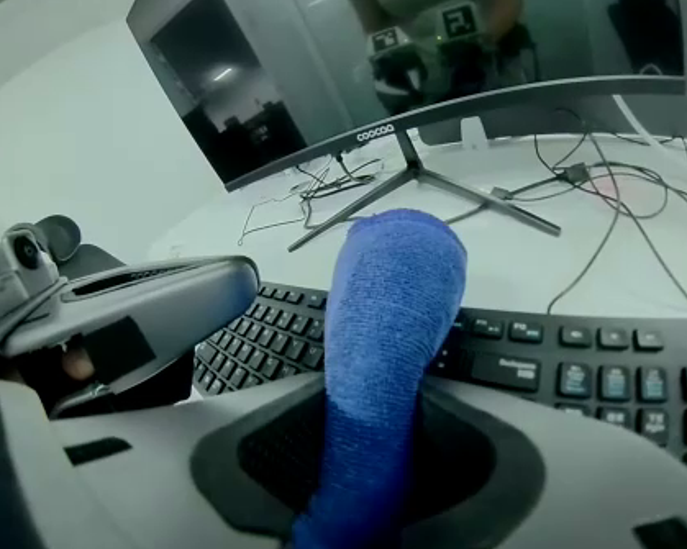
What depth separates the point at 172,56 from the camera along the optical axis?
244mm

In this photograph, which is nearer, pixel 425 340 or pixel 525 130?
pixel 425 340

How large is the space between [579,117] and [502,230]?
0.26 metres

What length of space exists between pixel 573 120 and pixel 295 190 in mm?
602

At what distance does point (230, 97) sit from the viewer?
0.27m

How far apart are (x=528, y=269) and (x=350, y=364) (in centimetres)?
16.5

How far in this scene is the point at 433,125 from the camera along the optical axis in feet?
1.27

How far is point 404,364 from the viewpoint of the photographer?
0.263 feet

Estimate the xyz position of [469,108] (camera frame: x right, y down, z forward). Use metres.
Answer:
(0.112, -0.149, 0.177)

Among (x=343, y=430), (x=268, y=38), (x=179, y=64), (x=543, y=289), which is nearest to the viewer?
(x=343, y=430)

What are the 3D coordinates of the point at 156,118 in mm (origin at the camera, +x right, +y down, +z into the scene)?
(-1453, -1135, 1454)

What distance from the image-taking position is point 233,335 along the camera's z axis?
241mm

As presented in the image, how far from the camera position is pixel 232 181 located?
1.295 ft

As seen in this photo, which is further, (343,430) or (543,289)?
(543,289)

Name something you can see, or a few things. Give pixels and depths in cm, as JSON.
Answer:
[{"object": "cloth", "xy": [389, 310], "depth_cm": 8.7}]

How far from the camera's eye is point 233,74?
0.798ft

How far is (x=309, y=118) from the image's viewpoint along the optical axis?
25.5cm

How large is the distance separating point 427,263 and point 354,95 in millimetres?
216
